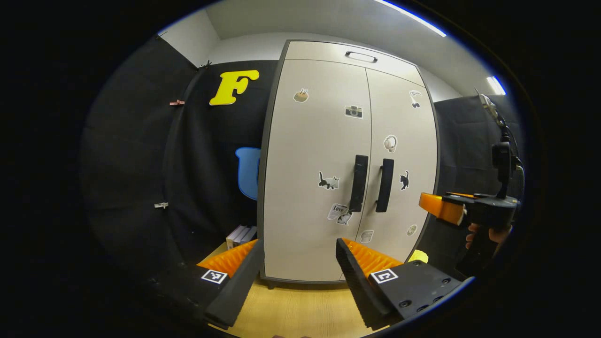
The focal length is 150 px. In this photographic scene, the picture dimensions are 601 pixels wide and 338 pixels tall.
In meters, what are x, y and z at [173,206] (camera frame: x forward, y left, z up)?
(0.652, 0.765, -0.245)

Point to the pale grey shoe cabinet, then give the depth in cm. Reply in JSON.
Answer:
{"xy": [324, 155], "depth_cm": 35.0}

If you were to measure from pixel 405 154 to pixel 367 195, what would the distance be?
171mm

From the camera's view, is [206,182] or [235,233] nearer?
[235,233]

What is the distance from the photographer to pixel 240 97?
74.1cm

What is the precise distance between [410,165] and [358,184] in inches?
7.28

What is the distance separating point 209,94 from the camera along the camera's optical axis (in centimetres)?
69.2

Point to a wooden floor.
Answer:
[300, 310]

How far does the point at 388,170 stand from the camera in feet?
0.998

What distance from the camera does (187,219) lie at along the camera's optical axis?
0.697 m

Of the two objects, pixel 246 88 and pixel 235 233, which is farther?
pixel 246 88

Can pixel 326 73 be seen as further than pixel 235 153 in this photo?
No

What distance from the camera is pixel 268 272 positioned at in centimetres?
38.3

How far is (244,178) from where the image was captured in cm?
75.7

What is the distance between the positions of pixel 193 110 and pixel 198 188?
1.734ft

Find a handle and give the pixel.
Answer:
(360, 56)

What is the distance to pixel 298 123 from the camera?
0.352 metres

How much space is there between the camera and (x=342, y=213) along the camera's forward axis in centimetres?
35.5

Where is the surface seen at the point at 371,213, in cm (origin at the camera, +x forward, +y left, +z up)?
(34.8, -18.9, -12.7)

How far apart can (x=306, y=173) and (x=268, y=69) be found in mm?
873
